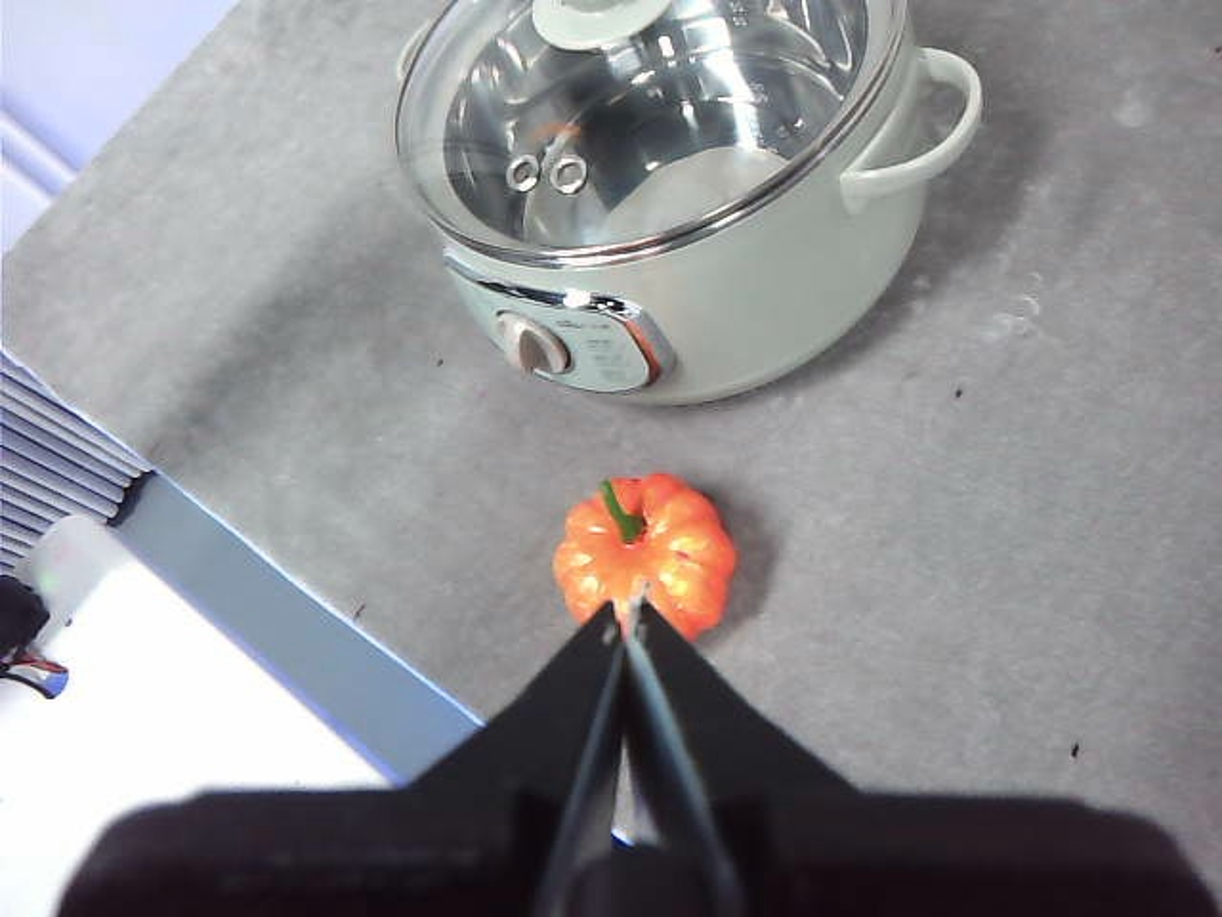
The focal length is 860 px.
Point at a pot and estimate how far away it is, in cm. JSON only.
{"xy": [673, 191], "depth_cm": 51.5}
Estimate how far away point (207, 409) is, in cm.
58.0
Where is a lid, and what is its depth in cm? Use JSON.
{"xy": [548, 153], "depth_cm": 50.2}
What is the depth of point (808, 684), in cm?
38.0
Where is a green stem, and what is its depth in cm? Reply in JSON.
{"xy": [631, 524], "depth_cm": 37.9}
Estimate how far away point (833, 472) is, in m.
0.42
